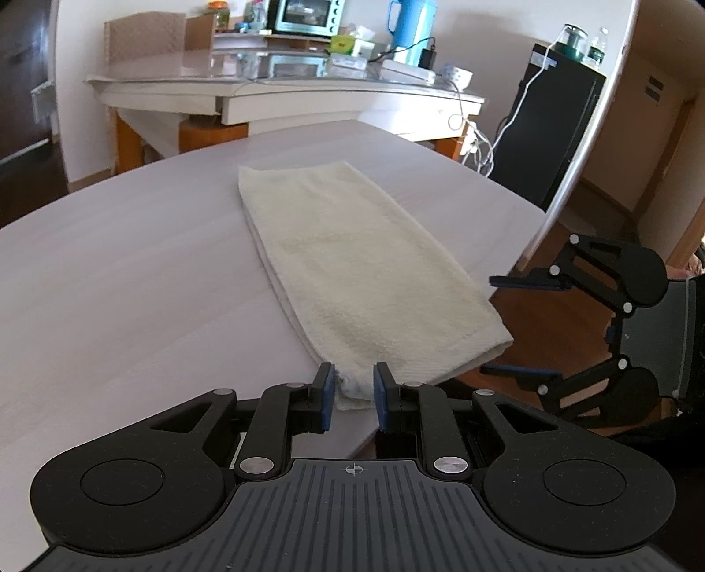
The camera is separated from pixel (424, 71) by 79.4 cm.
The distance from the camera to pixel (439, 116) is 79.7 cm.
The distance from the camera to pixel (324, 86) is 45.6 cm.
